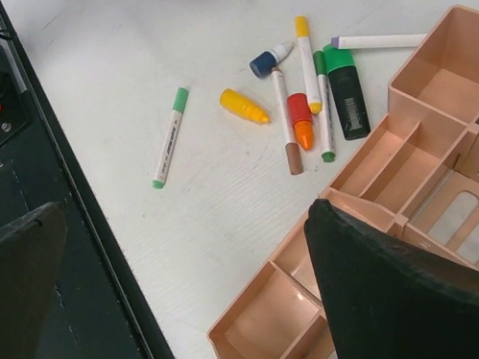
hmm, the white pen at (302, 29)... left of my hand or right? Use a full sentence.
The white pen at (302, 29) is positioned to the gripper's right.
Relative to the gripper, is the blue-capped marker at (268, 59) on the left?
No.
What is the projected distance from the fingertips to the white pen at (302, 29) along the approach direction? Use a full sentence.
The remaining forward travel before the fingers are even with the white pen at (302, 29) is 309mm.
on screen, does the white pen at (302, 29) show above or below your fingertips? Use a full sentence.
The white pen at (302, 29) appears above the fingertips in the photo.
